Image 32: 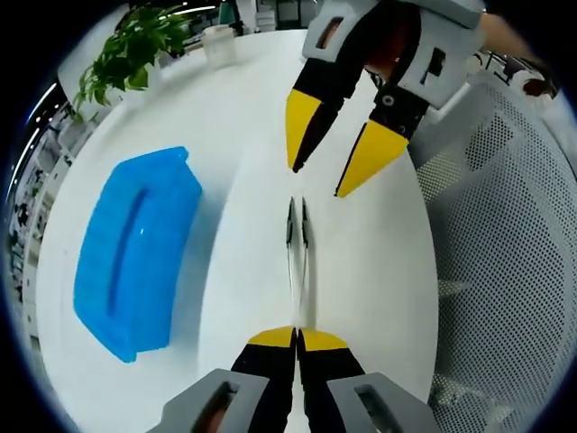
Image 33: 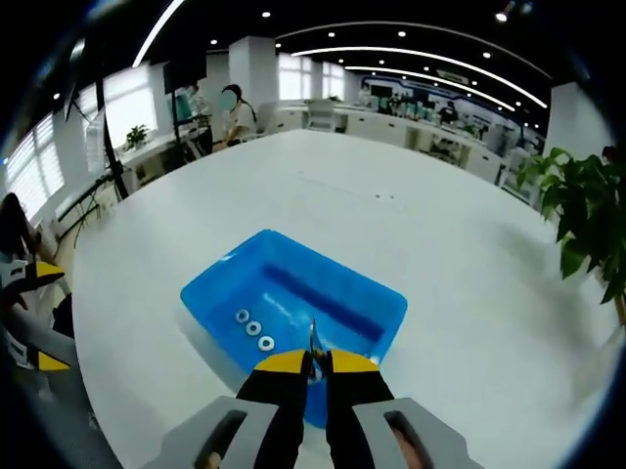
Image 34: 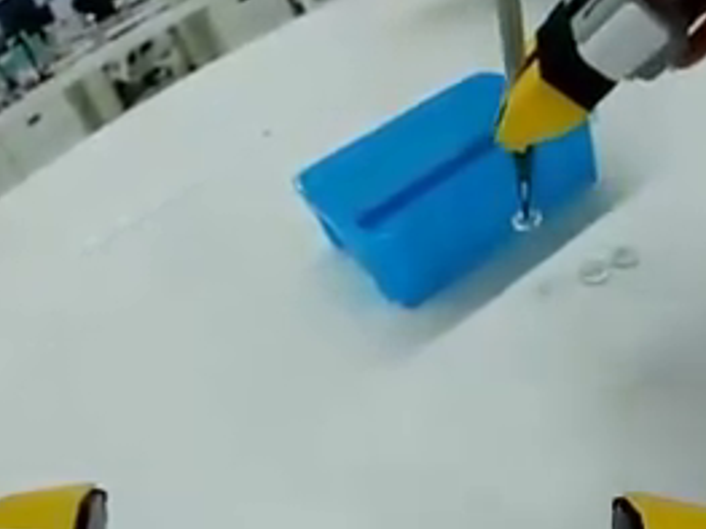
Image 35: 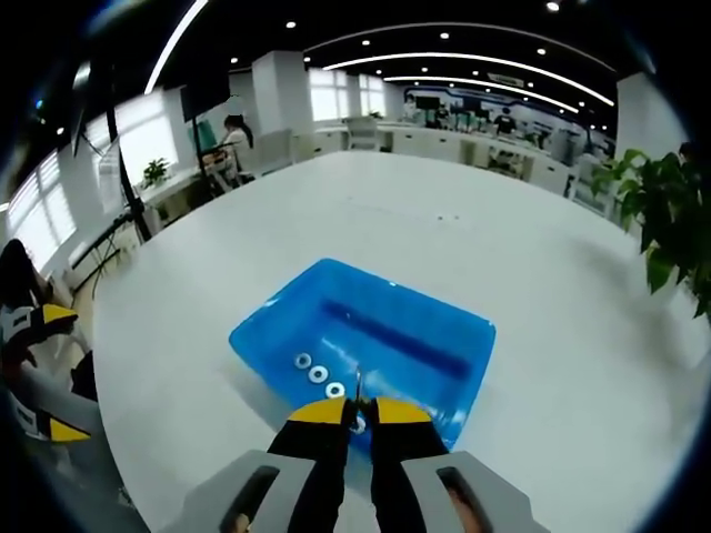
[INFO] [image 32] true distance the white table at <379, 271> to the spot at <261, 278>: 9 centimeters
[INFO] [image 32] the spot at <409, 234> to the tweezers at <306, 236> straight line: 9 centimeters
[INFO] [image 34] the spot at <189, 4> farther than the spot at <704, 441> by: 236 centimeters
